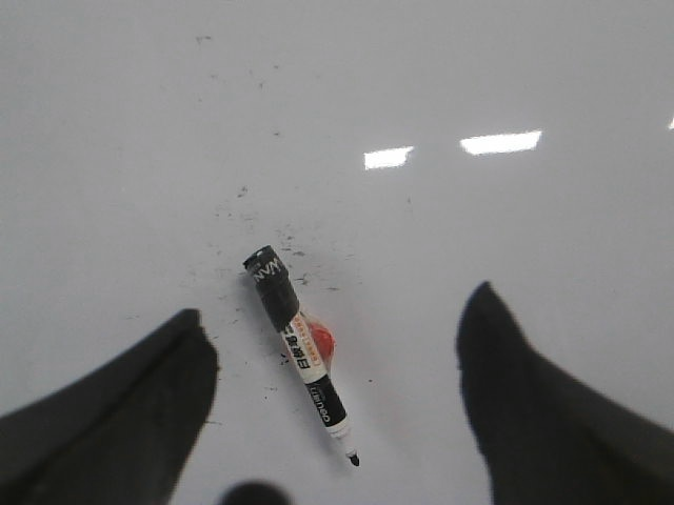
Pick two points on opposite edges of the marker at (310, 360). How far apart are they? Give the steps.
Physical span ≈ 14.2 cm
Endpoints: (256, 250), (357, 456)
Span in the image = sqrt((357 - 256)^2 + (456 - 250)^2) = 229 px
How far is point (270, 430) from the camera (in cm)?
32.8
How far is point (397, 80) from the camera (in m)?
0.315
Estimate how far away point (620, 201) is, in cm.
31.9
